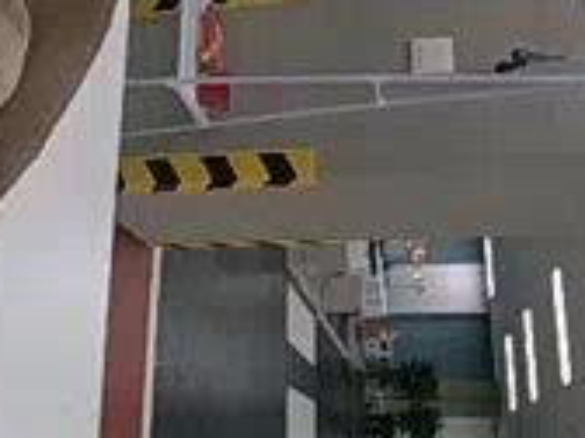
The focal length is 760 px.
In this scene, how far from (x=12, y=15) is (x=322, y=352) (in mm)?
8844

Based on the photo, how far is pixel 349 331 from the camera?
1175.8 centimetres

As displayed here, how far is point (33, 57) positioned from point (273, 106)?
2023mm

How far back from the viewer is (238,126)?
8.000 feet

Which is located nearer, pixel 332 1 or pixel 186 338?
pixel 332 1

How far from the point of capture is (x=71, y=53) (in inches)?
17.44

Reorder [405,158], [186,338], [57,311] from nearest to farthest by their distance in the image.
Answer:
[57,311] < [405,158] < [186,338]

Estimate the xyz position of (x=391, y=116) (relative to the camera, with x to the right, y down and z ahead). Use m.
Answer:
(0.294, -0.314, 2.371)

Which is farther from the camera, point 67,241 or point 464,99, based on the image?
point 464,99

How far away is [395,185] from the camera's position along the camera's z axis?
247.6 cm

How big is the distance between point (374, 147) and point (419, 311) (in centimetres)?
1219.1

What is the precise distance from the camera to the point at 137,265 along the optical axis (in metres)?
3.092

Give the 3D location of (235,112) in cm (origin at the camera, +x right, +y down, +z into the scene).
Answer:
(-19.2, -34.3, 244.2)

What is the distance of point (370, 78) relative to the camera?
2.083 m

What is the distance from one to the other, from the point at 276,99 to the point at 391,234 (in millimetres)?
820

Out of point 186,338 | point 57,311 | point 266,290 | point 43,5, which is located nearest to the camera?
point 43,5

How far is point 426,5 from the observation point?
97.31 inches

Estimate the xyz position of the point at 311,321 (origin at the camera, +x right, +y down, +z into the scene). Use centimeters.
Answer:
(18.3, 114.0, 849.1)

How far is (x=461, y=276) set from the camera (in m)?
13.961

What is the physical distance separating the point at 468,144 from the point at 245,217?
873 millimetres

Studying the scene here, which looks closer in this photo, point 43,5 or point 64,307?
point 43,5

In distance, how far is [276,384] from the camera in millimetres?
6249

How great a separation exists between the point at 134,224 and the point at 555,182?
148.2 cm
